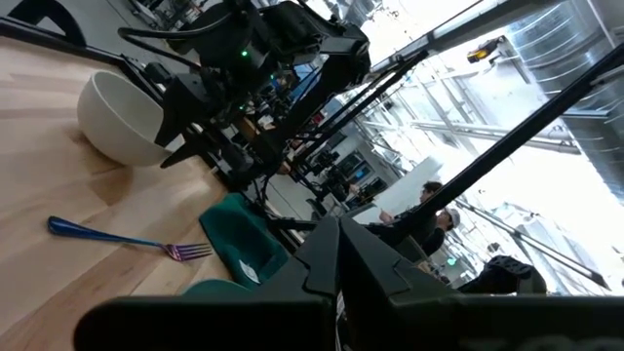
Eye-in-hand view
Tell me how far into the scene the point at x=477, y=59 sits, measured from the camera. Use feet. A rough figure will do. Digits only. 11
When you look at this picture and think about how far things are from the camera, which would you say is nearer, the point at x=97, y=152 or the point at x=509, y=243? point at x=97, y=152
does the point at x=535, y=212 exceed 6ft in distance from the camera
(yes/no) yes
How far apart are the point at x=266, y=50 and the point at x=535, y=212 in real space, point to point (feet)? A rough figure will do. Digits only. 16
